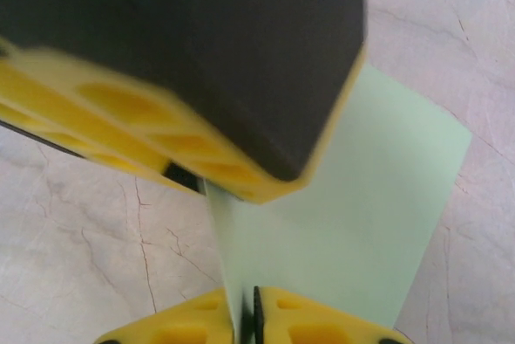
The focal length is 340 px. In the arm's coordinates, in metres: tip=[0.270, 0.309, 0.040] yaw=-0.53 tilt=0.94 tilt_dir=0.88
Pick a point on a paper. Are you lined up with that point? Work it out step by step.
Paper: at (361, 217)
Where the gripper would land if it went straight down: (230, 313)
Gap right in the picture ≈ 0.055 m
Gap up in the picture ≈ 0.038 m
Picture right, in the arm's axes = (cos(yaw), sin(yaw)) = (cos(-0.53), sin(-0.53)) = (0.863, -0.506)
Picture up, in the arm's axes = (-sin(yaw), cos(yaw)) = (0.506, 0.863)
Move = gap right × picture right + gap up × picture up = 0.055 × (0.863, -0.506) + 0.038 × (0.506, 0.863) = (0.067, 0.005) m
New position = tip + move = (0.270, 0.309) + (0.067, 0.005) = (0.337, 0.314) m
Distance to move = √(0.067² + 0.005²) = 0.067 m
Lined up (within 0.02 m)? 0.067 ≥ 0.02, so no
